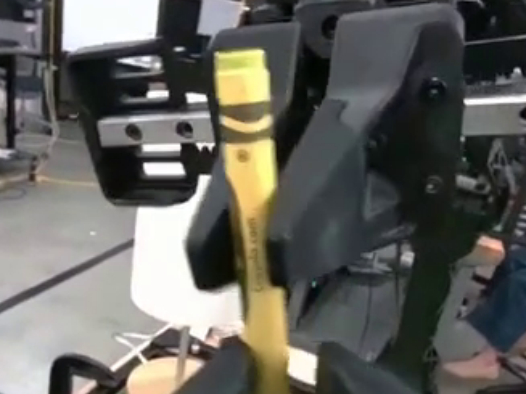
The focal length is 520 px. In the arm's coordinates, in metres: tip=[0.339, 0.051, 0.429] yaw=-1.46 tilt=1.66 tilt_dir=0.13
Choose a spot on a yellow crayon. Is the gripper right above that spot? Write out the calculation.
Yellow crayon: at (251, 258)
Going straight down, the gripper lands at: (284, 367)
Error right in the image ≈ -0.012 m
Error up in the image ≈ -0.003 m
Image right, in the arm's axes = (cos(yaw), sin(yaw)) = (cos(-1.46), sin(-1.46)) = (0.111, -0.994)
Image up, in the arm's axes = (-sin(yaw), cos(yaw)) = (0.994, 0.111)
Move = error right × image right + error up × image up = -0.012 × (0.111, -0.994) + (-0.003) × (0.994, 0.111) = (-0.004, 0.012) m
New position = tip + move = (0.339, 0.051) + (-0.004, 0.012) = (0.335, 0.063) m
Length of the move = √((-0.004)² + 0.012²) = 0.013 m
Lined up (within 0.02 m)? 0.013 < 0.02, so yes
